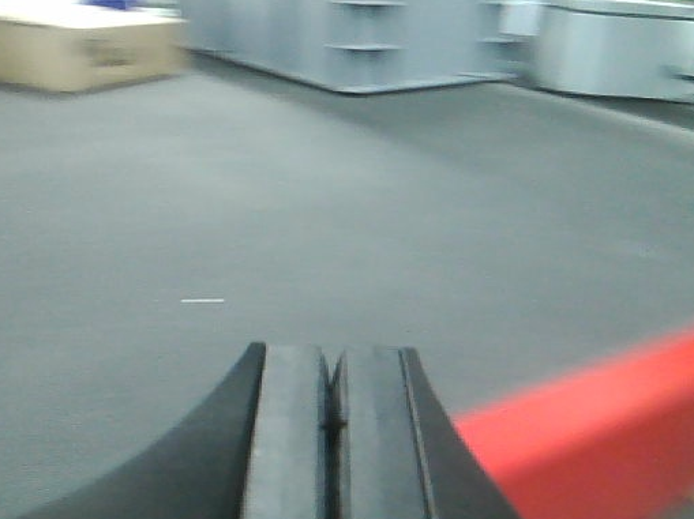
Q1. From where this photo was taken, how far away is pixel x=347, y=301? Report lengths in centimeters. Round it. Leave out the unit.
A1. 44

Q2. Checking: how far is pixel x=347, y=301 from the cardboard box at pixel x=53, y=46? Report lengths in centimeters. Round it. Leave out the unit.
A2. 70

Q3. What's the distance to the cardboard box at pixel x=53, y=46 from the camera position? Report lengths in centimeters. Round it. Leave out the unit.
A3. 91

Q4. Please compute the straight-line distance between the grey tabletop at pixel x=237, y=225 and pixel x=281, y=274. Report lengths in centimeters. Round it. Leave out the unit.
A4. 9

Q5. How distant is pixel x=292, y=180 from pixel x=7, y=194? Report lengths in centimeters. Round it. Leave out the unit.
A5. 25

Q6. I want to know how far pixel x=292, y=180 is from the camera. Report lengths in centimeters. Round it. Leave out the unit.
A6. 65

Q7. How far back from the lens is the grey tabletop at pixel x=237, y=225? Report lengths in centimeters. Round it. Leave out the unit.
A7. 54

